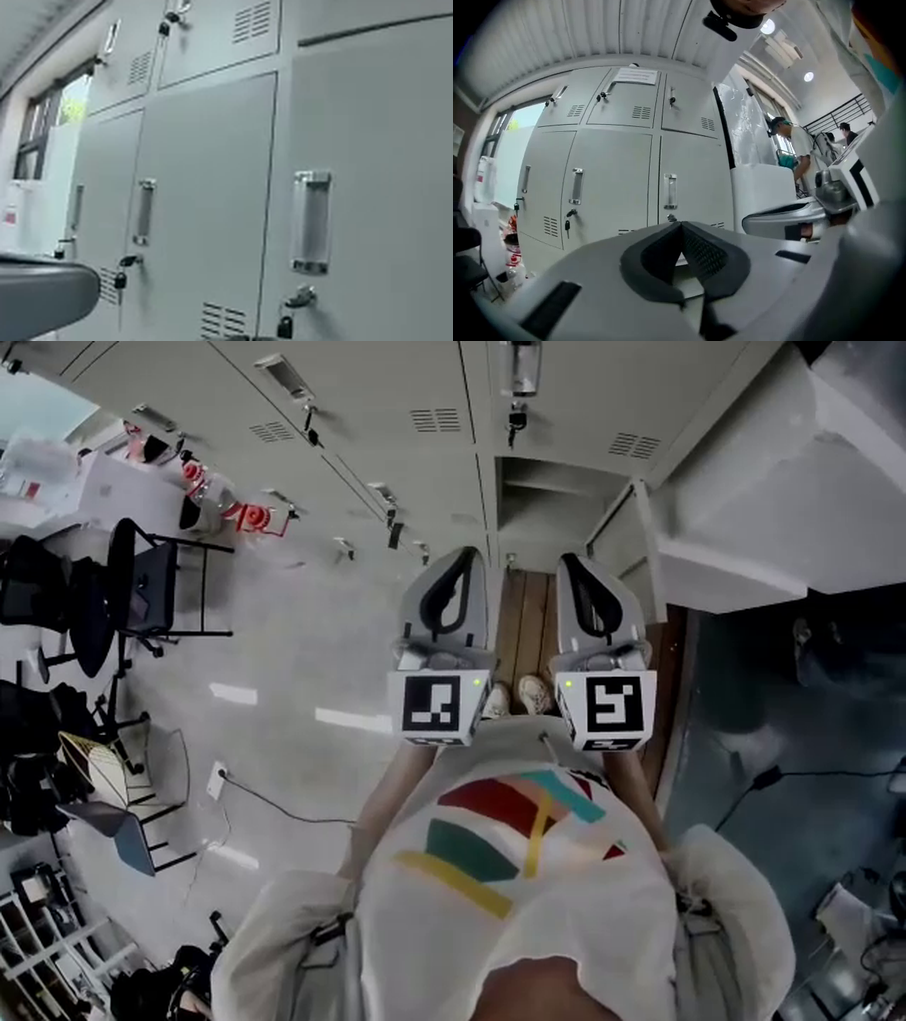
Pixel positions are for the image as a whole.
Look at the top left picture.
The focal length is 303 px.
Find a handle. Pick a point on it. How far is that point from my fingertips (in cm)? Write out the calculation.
Where the fingertips would meet: pixel (237, 332), depth ≈ 10.7 cm
Handle: pixel (311, 219), depth ≈ 31.9 cm
Forward = object depth − fingertip depth = 31.9 − 10.7 = 21.2 cm
Right of the fingertips ≈ 6.5 cm
Down from the fingertips ≈ -2.1 cm
Distance = √(forward² + right² + down²) = √(21.2² + 6.5² + (-2.1)²) = 22.3 cm
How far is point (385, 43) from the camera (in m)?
0.312
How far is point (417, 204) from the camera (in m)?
0.267
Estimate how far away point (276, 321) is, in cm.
33.9
